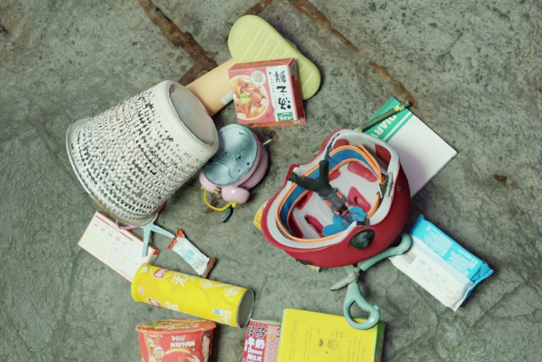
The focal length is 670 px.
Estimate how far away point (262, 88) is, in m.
1.16
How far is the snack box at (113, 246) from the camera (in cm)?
128.1
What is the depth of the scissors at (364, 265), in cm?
104.7
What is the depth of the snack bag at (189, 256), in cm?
122.3
